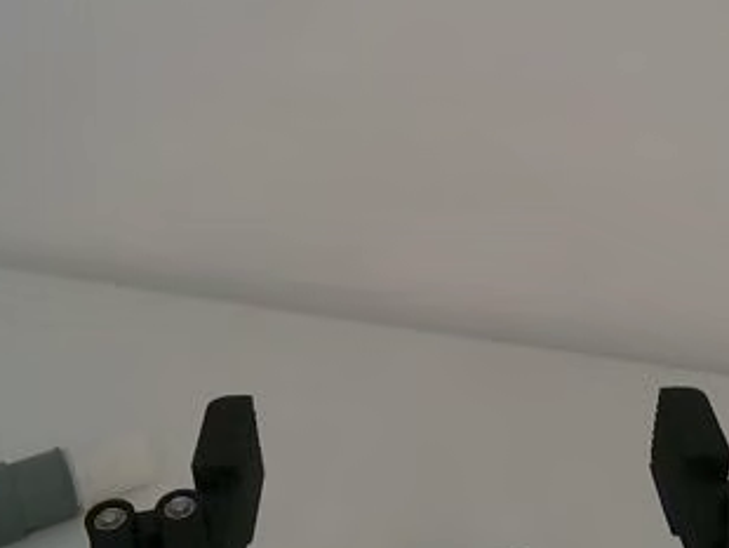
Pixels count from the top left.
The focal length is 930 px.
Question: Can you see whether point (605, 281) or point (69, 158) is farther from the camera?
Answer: Point (69, 158) is more distant.

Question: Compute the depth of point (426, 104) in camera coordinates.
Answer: 41.9 cm.

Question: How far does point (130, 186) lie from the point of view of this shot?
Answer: I'd estimate 52.1 cm.

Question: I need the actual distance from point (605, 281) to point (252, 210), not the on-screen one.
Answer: It's about 18.7 cm.

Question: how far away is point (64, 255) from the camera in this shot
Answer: I'd say 56.6 cm.

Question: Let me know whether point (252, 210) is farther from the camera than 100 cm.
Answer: no

